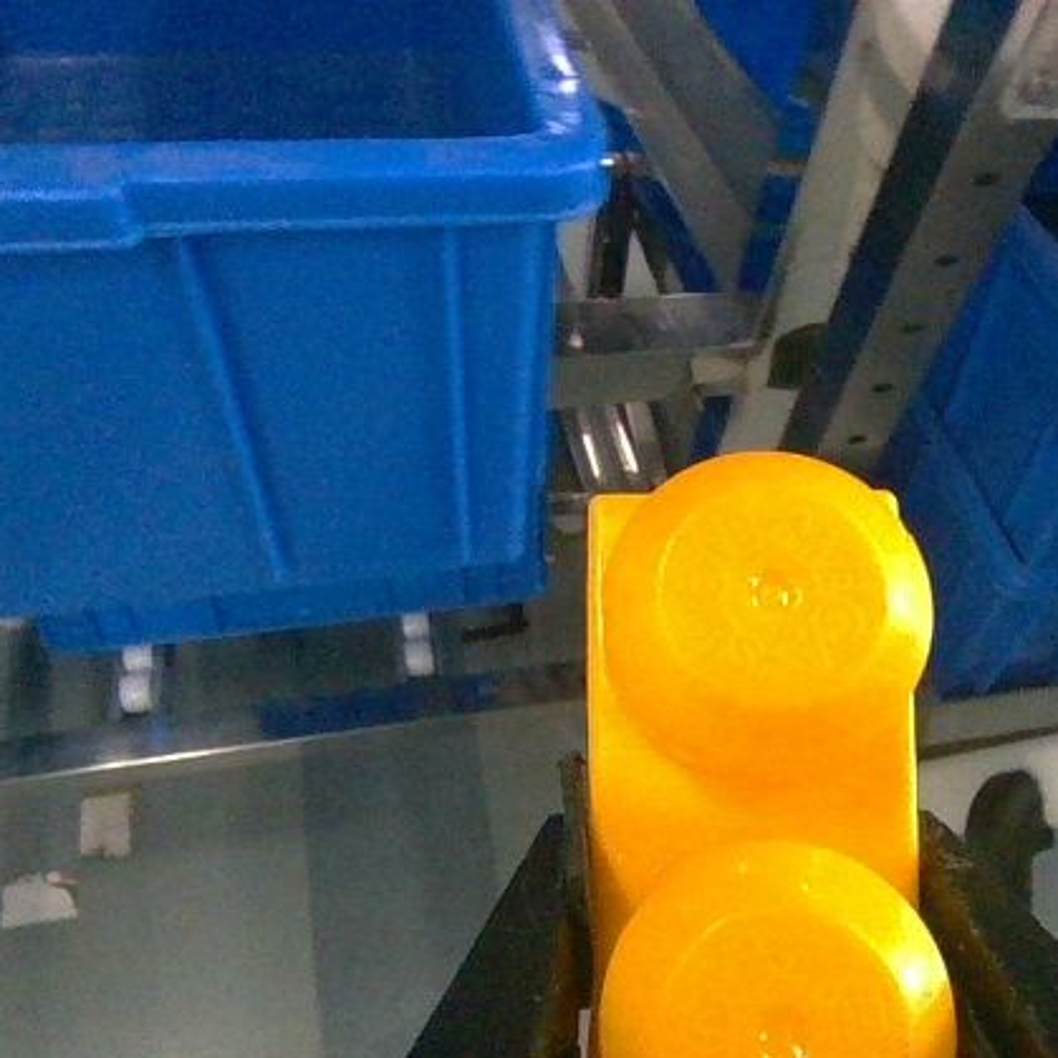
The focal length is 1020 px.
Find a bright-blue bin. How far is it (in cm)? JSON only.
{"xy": [185, 276], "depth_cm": 26.0}
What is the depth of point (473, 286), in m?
0.289
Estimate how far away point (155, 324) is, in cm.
27.2
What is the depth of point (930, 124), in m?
0.446
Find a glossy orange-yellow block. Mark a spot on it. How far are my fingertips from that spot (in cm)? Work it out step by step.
Where the fingertips would meet: pixel (740, 858), depth ≈ 10.0 cm
Glossy orange-yellow block: pixel (773, 1034), depth ≈ 7.4 cm
Ahead = object depth − fingertip depth = 7.4 − 10.0 = -2.6 cm
Right of the fingertips ≈ 0.0 cm
Down from the fingertips ≈ 0.7 cm
Straight-line distance = √(ahead² + right² + down²) = √((-2.6)² + 0.0² + 0.7²) = 2.7 cm
